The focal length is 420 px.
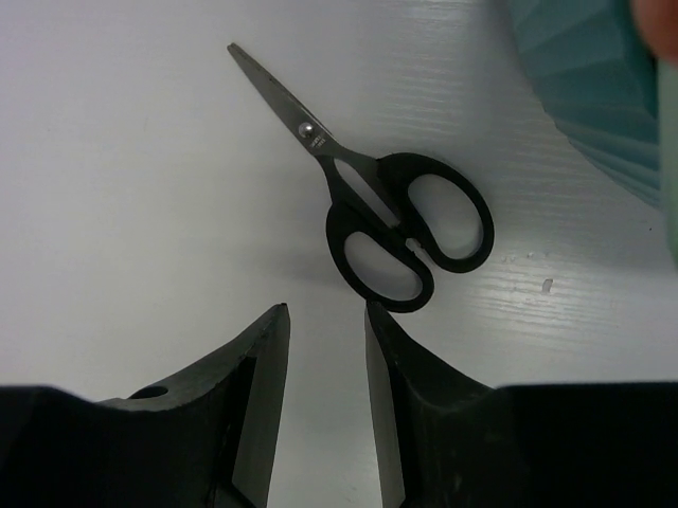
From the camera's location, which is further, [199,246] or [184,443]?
[199,246]

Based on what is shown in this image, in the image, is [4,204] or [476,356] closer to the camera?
[476,356]

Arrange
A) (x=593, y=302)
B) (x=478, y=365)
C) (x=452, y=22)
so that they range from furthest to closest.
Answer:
1. (x=478, y=365)
2. (x=593, y=302)
3. (x=452, y=22)

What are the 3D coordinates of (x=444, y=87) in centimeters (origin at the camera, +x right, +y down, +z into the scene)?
(3.3, -5.5, 13.5)

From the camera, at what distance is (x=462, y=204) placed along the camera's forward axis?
148mm

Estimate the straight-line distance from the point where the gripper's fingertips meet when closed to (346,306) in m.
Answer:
0.026

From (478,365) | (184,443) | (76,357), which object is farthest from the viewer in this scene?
(76,357)

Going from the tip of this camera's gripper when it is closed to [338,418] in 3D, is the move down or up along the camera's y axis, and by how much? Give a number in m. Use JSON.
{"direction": "down", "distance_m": 0.058}

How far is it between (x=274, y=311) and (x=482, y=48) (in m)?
0.105

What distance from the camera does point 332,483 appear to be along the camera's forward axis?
0.217 meters

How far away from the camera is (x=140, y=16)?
0.149 m

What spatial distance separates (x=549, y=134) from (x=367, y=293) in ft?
0.279

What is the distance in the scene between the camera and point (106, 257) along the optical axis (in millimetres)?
194

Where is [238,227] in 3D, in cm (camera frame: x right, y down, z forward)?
(-4.2, -1.2, 17.2)

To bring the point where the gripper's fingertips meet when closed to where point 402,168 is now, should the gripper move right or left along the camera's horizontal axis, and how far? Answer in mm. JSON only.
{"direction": "right", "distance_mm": 26}

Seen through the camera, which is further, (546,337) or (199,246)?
(199,246)

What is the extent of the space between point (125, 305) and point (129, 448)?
0.178 metres

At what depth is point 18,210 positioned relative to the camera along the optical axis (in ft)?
0.642

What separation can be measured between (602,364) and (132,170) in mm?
203

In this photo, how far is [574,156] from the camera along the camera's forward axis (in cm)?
13.4

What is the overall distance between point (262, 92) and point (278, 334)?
87 mm

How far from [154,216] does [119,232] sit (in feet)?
0.071

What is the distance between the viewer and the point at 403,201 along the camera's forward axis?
0.487 ft

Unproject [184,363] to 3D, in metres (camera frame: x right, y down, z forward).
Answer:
(-0.078, 0.053, 0.208)

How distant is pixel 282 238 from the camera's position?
6.67 inches

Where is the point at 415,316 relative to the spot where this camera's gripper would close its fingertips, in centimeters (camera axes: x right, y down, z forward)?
(3.5, 0.5, 2.0)

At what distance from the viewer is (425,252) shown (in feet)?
0.516
